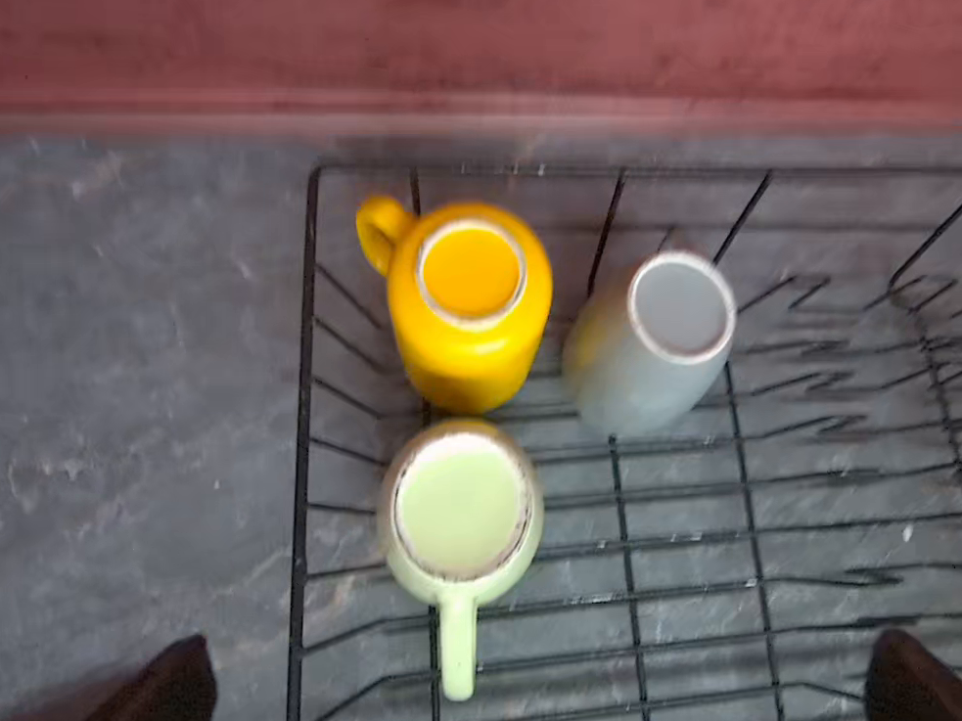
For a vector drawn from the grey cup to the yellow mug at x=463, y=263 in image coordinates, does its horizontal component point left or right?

left

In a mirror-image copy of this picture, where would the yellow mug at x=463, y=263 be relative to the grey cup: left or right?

right

